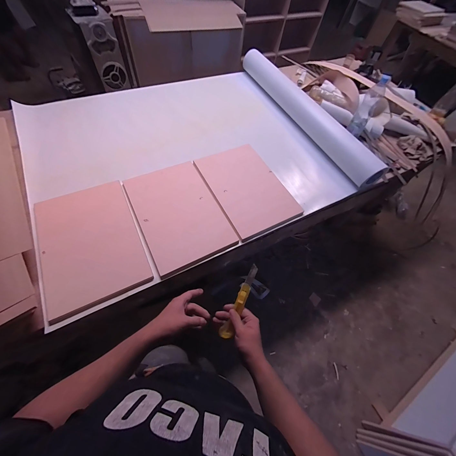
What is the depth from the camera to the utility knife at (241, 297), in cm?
54.4
